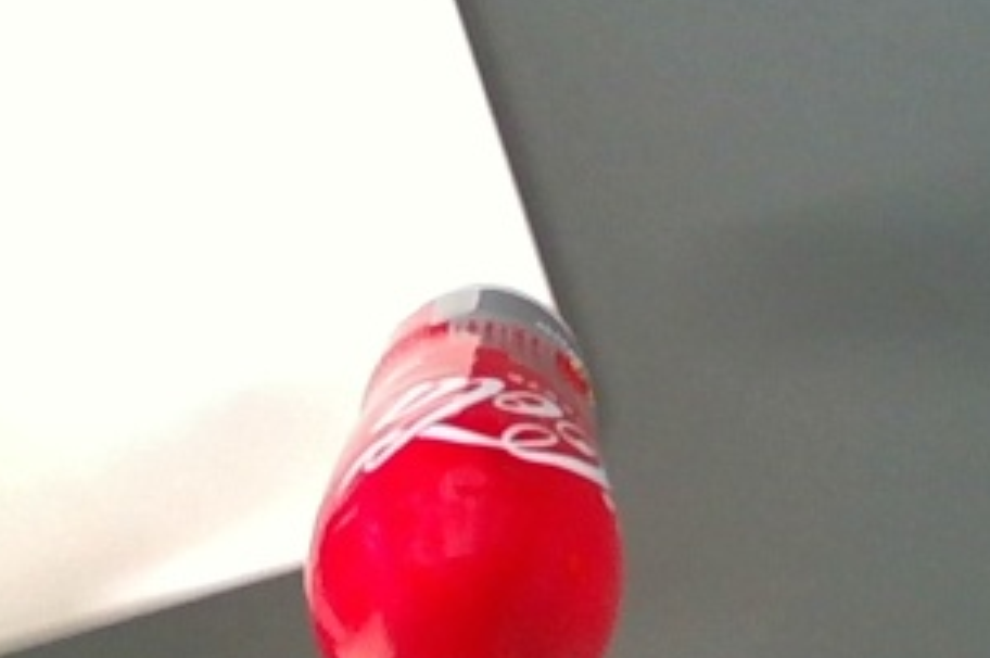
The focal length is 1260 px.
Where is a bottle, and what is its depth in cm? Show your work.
Pixel: (467, 548)
Edges: (317, 635), (610, 635)
Apparent span = 610 - 317 = 293 px
Physical span ~ 4.4 cm
Depth = focal length * physical span / apparent span = 1260 * 4.4 / 293 = 18.9 cm
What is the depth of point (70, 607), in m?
0.517
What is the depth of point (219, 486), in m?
0.502
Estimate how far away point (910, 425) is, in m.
0.495
